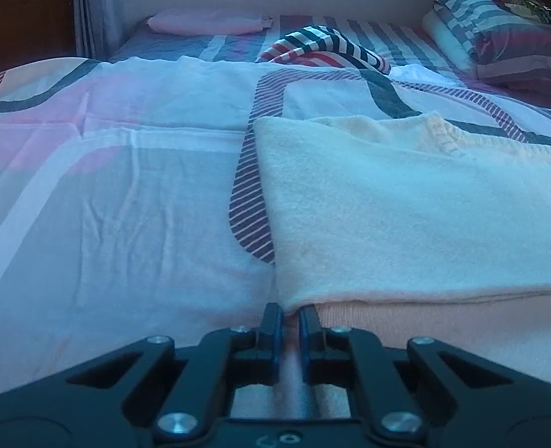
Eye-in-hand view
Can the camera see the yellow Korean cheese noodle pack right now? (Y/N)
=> N.
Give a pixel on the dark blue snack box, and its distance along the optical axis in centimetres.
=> I don't see the dark blue snack box anywhere in the frame.
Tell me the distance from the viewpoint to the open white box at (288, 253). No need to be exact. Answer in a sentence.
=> This photo doesn't show any open white box.
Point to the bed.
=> (96, 205)
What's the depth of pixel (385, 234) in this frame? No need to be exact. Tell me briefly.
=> 19 centimeters.
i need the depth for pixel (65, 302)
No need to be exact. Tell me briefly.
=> Close to 16 centimeters.
